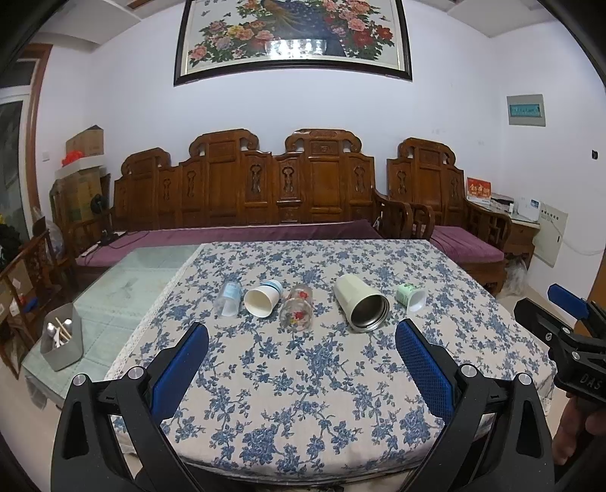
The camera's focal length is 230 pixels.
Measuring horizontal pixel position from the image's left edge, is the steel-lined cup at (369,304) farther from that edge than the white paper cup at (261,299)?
yes
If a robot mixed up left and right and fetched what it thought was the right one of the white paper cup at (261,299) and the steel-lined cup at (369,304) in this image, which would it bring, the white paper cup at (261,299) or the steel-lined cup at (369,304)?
the white paper cup
